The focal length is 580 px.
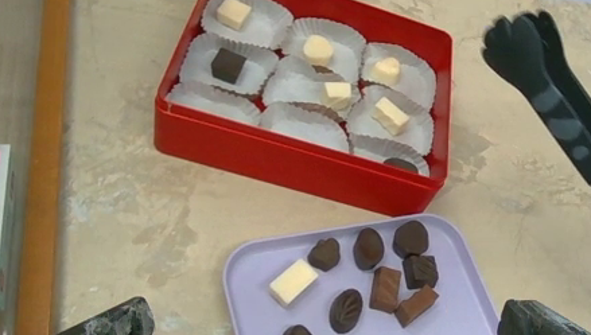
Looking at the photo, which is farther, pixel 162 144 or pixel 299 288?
pixel 162 144

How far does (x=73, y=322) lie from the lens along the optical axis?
0.415 meters

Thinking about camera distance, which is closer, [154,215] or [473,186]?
[154,215]

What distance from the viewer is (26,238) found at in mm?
422

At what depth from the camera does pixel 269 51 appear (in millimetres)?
584

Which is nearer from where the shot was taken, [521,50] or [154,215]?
[521,50]

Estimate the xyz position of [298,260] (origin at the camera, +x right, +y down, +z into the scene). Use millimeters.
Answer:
(3, 77, 476)

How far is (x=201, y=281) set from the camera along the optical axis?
45.1 centimetres

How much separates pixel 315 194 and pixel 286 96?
0.333 feet

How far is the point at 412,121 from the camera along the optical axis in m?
0.586

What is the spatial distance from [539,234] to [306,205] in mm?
238

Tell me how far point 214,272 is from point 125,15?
0.285 m

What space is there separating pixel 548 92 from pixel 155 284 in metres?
0.312

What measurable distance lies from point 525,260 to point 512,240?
2.3cm

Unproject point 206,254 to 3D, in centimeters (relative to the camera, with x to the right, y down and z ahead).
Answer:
(-6.9, 7.0, 46.5)

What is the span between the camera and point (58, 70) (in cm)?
51.1

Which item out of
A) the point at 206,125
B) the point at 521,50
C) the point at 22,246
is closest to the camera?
the point at 521,50

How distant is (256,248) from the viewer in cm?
47.0

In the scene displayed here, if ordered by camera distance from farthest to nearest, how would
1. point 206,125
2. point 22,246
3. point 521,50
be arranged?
point 206,125, point 22,246, point 521,50

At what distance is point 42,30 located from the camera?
533mm

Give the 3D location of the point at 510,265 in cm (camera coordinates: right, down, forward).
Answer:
(20.3, 9.2, 52.0)

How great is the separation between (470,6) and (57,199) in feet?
1.804

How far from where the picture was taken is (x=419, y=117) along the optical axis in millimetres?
584
